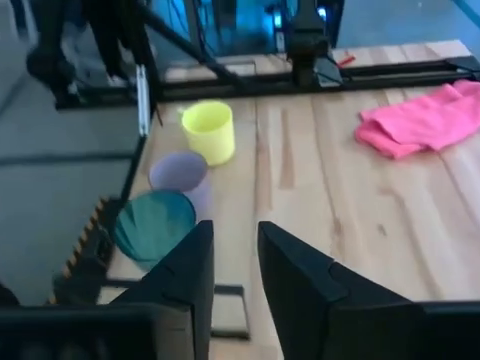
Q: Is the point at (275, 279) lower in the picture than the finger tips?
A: yes
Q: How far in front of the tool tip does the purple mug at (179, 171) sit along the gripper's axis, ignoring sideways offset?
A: approximately 14.6 inches
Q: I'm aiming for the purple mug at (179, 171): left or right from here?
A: left
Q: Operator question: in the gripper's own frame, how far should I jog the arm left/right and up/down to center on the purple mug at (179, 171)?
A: 2.4 inches to the left, then 4.2 inches down
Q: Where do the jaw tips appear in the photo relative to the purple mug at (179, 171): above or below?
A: below
